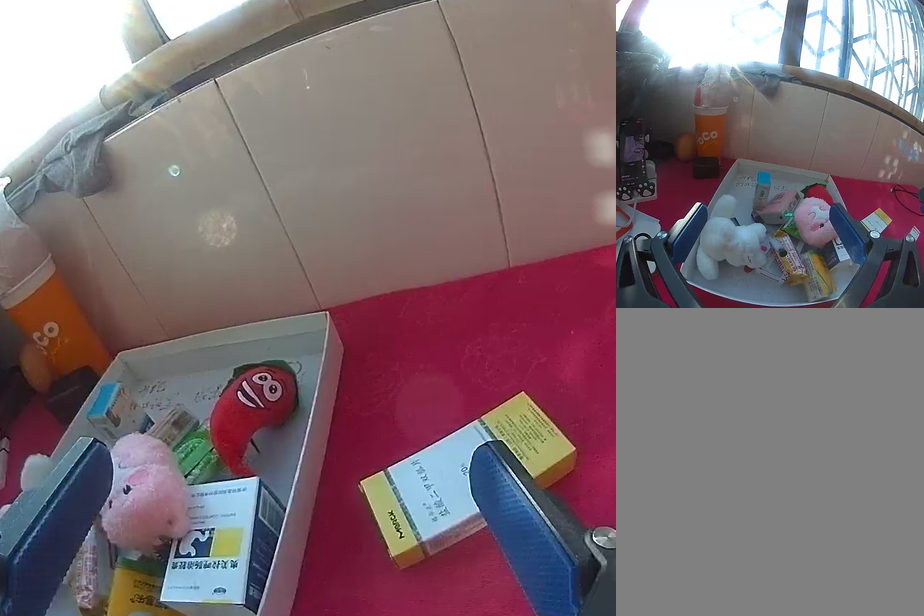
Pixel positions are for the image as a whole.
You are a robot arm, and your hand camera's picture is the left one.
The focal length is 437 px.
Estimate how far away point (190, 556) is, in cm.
20.7
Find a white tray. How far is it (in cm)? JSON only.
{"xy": [317, 422], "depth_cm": 28.6}
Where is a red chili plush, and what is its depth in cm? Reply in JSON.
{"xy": [256, 404], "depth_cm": 29.1}
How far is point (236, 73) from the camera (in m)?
0.324
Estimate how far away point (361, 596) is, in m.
0.204
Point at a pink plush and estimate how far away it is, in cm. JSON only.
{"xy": [143, 497], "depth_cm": 21.4}
